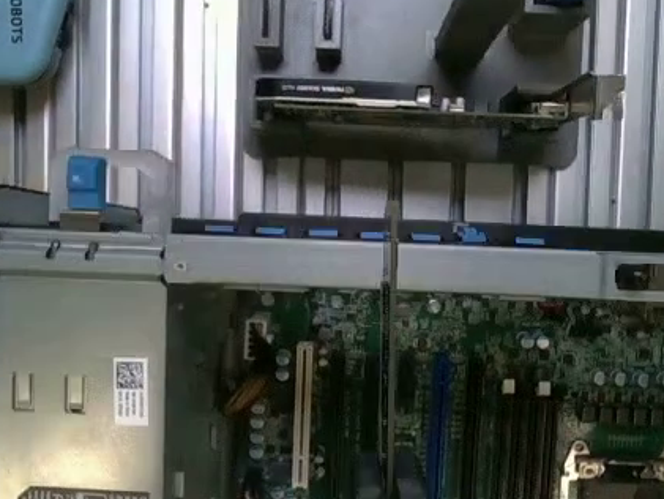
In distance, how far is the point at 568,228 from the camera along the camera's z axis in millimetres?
377

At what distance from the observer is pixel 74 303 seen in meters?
0.229

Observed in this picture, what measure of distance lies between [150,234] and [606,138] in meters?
0.297

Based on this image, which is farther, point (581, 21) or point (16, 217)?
point (581, 21)

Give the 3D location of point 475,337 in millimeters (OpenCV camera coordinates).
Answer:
(87, 53, 373)

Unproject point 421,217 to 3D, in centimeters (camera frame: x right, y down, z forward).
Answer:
(5.7, -2.0, 39.4)

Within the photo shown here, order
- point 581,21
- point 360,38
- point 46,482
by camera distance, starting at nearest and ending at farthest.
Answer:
point 46,482 < point 581,21 < point 360,38

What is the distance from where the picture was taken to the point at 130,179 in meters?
0.398

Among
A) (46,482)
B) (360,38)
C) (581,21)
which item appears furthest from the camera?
(360,38)

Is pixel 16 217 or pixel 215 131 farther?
pixel 215 131

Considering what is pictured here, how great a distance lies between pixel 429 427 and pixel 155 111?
0.259 metres

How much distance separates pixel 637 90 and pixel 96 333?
13.79 inches

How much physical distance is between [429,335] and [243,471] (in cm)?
14.0

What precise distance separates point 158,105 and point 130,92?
0.064 feet

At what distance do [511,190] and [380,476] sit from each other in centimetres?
29.2

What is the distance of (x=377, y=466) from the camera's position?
0.140 meters

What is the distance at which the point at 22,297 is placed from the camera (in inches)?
9.03

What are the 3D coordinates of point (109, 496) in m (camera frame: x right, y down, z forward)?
(-0.084, 0.093, 0.229)

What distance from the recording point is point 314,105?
317 mm

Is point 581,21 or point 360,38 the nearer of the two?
point 581,21

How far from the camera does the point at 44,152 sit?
39.7 centimetres

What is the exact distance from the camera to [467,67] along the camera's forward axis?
0.387 metres

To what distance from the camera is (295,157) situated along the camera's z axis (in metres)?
0.394
